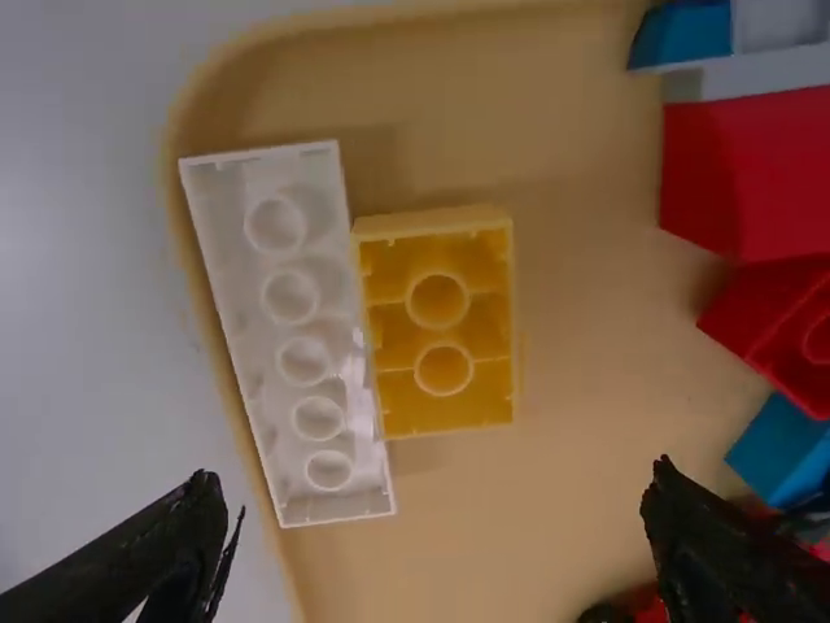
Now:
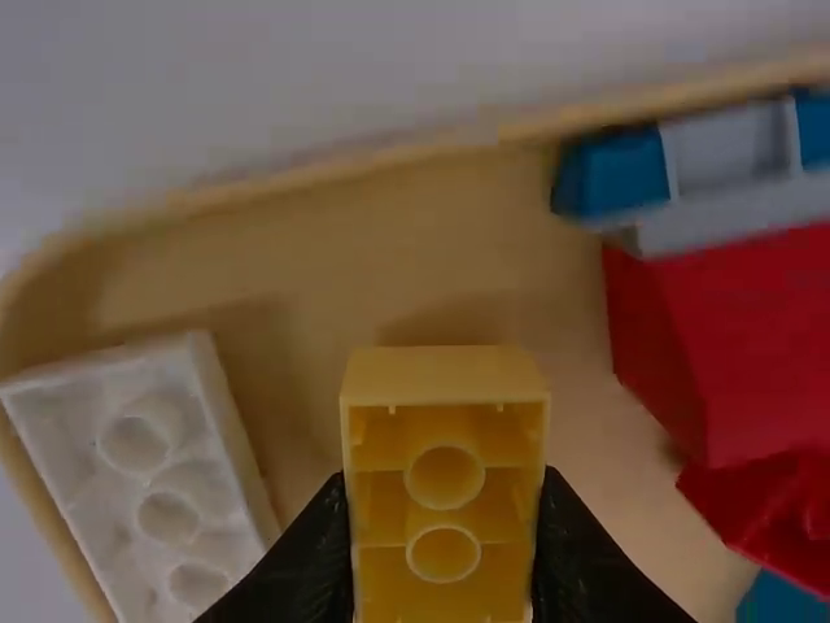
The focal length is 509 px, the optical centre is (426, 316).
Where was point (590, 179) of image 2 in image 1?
[669, 33]
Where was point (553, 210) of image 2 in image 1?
[628, 68]
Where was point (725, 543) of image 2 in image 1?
[738, 355]
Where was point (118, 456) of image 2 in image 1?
[260, 236]
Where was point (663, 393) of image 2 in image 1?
[705, 217]
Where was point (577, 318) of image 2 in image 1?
[635, 170]
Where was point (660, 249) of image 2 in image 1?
[719, 95]
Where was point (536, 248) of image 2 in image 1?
[610, 103]
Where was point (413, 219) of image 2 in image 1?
[515, 66]
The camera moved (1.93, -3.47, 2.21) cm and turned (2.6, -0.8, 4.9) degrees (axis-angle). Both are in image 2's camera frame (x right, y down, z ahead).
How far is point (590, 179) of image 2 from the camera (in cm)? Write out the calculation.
Match in image 1: (669, 33)
Lens distortion: small
Without the rotation = (669, 33) rotated by (-2.6, 0.8, -4.9) degrees = (648, 41)
Parallax in y = 41 - 179 = -138 px
Pixels from centre = 41 - 316 = -275 px
Depth = (focal length × move down - pixels from centre × move ahead) / parallax = (509 × (-3.47) - (-275) × 2.21) / (-138) = (-1766.23 - (-607.75)) / (-138) = -1158.48 / (-138) = 8.4 cm
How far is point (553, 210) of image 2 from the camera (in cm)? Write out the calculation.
Match in image 1: (628, 68)
Lens distortion: small
Without the rotation = (628, 68) rotated by (-2.6, 0.8, -4.9) degrees = (611, 79)
Parallax in y = 79 - 210 = -131 px
Pixels from centre = 79 - 316 = -237 px
Depth = (focal length × move down - pixels from centre × move ahead) / parallax = (509 × (-3.47) - (-237) × 2.21) / (-131) = (-1766.23 - (-523.77)) / (-131) = -1242.46 / (-131) = 9.5 cm
